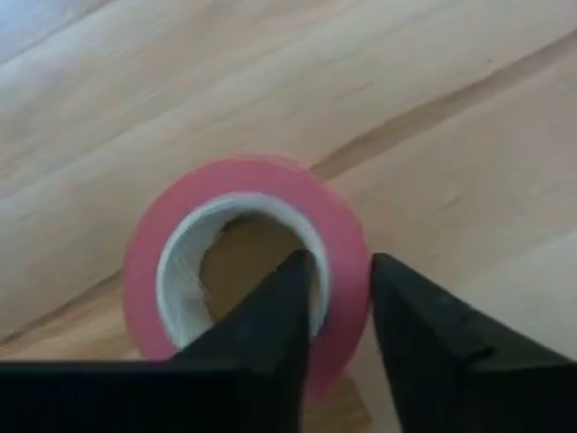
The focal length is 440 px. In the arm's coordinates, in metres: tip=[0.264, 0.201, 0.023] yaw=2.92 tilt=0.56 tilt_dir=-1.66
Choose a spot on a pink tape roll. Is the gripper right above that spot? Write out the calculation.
Pink tape roll: pixel (247, 258)
Where the gripper would land: (342, 269)
Error right in the picture ≈ -0.028 m
Error up in the picture ≈ 0.004 m
Picture right, in the arm's axes = (cos(yaw), sin(yaw)) = (cos(2.92), sin(2.92)) = (-0.976, 0.220)
Picture up, in the arm's axes = (-sin(yaw), cos(yaw)) = (-0.220, -0.976)
Move = error right × picture right + error up × picture up = -0.028 × (-0.976, 0.220) + 0.004 × (-0.220, -0.976) = (0.026, -0.010) m
Goal = tip + move = (0.264, 0.201) + (0.026, -0.010) = (0.290, 0.191) m
Length of the move = √(0.026² + (-0.010)²) = 0.028 m
Lined up (within 0.02 m)? 0.028 ≥ 0.02, so no
